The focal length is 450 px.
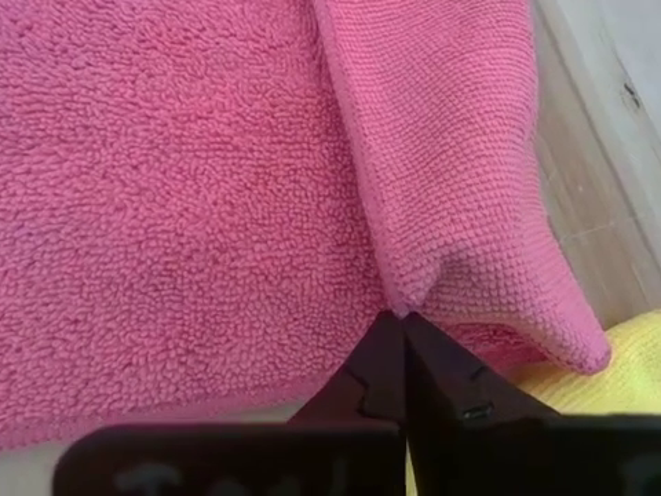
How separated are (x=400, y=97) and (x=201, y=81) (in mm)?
55

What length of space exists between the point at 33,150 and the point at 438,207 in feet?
0.333

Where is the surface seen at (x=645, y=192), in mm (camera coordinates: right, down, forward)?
(118, -21, 160)

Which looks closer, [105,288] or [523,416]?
[523,416]

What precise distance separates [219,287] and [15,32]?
0.083 meters

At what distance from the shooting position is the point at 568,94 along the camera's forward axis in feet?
0.525

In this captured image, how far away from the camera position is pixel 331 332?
124 millimetres

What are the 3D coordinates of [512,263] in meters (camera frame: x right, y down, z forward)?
(0.043, 0.004, 0.103)

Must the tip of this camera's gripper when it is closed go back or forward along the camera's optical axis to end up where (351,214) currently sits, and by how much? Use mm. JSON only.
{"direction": "forward", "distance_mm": 22}

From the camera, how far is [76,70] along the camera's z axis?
0.120 meters

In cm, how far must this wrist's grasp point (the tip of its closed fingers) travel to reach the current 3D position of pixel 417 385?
2.6

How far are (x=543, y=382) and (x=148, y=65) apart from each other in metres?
0.142

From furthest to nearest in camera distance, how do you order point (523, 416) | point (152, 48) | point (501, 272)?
point (152, 48)
point (501, 272)
point (523, 416)

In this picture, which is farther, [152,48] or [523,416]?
[152,48]

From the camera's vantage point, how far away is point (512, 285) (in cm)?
10.4

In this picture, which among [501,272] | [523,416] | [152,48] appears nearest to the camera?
[523,416]

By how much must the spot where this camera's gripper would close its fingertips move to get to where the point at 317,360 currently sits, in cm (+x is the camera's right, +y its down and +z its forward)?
(-2.0, 1.1, 1.3)

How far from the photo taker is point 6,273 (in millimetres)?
110

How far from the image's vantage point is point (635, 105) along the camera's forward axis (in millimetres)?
166

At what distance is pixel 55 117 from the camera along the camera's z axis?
0.117m

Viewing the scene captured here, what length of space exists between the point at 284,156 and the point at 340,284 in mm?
40

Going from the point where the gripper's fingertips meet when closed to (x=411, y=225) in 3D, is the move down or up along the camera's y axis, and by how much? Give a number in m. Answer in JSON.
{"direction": "up", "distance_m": 0.025}

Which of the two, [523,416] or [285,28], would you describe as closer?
[523,416]

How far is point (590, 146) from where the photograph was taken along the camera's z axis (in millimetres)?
158

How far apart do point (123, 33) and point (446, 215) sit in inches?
3.92

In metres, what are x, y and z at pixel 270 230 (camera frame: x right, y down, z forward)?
(-0.016, -0.005, 0.125)

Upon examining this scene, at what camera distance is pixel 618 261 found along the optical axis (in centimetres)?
15.3
